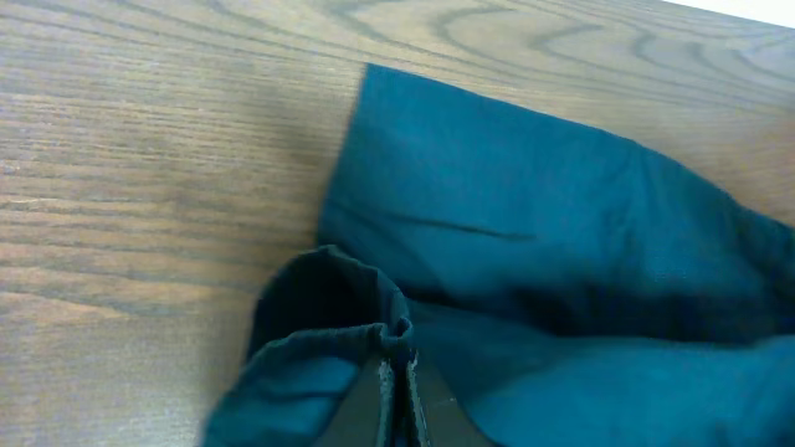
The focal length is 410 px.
How far into the scene is the garment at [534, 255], counting from the camera?
about 31.2 cm
The garment sits on which side of the fingers, left or right?
right
